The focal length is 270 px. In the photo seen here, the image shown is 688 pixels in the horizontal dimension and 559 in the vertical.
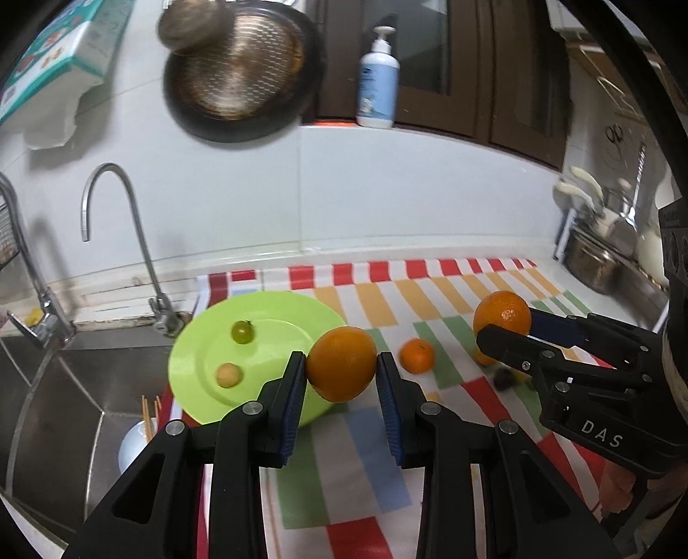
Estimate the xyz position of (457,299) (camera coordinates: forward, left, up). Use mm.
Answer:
(410, -194, -12)

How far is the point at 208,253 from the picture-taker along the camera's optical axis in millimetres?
395

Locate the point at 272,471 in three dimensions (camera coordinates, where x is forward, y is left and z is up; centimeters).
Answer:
(18.5, 5.9, -15.5)

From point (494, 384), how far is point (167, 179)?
52.6 centimetres

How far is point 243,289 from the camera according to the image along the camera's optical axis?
40.6 cm

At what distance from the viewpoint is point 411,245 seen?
0.470 meters

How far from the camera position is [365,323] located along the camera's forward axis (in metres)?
0.357

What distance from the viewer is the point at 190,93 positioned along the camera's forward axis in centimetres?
22.0

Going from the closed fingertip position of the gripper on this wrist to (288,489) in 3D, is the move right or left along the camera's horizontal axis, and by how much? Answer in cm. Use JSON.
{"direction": "left", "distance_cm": 4.4}

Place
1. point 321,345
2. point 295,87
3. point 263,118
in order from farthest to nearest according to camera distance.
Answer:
point 263,118
point 295,87
point 321,345

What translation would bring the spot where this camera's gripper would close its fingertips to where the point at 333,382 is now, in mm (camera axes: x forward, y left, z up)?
(-23, 3, -4)

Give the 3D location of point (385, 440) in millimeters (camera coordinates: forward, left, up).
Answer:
(217, -42, -138)

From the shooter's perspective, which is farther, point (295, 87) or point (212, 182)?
point (212, 182)

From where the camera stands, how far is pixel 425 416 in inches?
2.95

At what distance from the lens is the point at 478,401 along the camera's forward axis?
0.248m

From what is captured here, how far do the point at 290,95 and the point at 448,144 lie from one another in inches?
10.89

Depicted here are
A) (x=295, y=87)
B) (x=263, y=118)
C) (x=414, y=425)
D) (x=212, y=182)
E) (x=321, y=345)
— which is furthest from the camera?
(x=212, y=182)

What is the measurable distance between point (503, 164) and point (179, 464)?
1.998 ft

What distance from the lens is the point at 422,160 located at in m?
0.388

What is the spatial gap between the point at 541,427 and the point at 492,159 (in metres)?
0.466

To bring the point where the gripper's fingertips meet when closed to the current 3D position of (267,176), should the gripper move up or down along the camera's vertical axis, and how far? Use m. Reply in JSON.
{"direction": "up", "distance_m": 0.204}

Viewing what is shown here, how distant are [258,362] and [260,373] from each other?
0.055 ft

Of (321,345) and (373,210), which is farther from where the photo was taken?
(373,210)

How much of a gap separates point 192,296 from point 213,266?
2.54 inches

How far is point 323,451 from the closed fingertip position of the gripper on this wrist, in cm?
13.3

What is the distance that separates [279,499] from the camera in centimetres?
16.3

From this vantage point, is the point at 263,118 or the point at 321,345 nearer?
the point at 321,345
